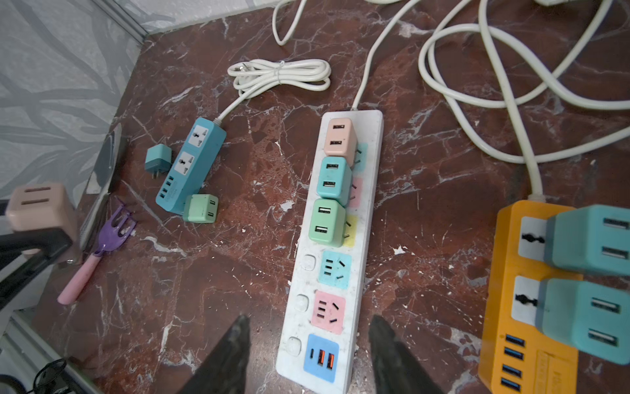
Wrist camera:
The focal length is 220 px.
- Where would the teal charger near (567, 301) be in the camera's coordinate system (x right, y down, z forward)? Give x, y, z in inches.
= [7.0, 2.6, 5.9]
